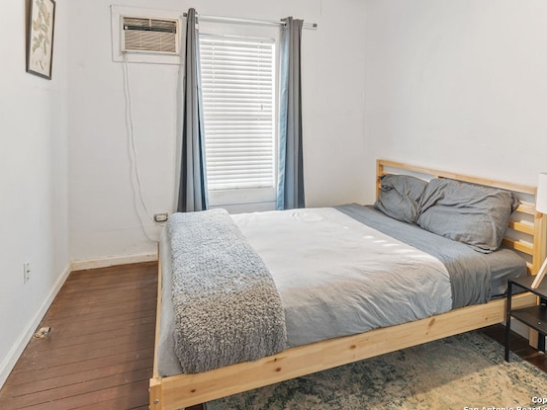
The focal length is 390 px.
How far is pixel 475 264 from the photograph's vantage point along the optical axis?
227 cm

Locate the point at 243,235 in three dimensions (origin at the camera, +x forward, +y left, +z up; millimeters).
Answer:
(2665, 199, -207)

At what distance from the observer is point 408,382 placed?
6.81 ft

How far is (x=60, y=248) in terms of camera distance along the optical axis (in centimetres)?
332

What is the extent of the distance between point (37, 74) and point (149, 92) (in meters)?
1.13

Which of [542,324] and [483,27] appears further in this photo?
[483,27]

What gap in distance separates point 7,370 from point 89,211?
5.74 ft

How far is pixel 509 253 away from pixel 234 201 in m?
2.48

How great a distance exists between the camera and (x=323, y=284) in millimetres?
1949

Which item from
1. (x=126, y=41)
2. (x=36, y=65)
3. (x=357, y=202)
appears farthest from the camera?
(x=357, y=202)

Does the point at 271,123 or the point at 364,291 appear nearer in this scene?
the point at 364,291

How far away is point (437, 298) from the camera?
2121 millimetres

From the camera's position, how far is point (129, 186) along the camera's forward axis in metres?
3.72

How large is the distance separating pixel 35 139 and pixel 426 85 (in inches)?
118

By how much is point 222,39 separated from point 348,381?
3166mm

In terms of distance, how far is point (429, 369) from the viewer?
2.18 metres

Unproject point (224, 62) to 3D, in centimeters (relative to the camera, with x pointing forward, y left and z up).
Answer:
(383, 48, 138)

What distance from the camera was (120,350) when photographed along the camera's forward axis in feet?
7.81

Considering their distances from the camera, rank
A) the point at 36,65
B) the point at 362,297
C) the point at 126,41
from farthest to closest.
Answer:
the point at 126,41 > the point at 36,65 > the point at 362,297

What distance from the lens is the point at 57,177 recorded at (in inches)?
126

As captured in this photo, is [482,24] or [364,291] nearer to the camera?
[364,291]

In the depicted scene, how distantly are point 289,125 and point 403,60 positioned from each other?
1.21 metres

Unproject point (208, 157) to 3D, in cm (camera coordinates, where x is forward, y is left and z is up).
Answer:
(391, 64, 47)
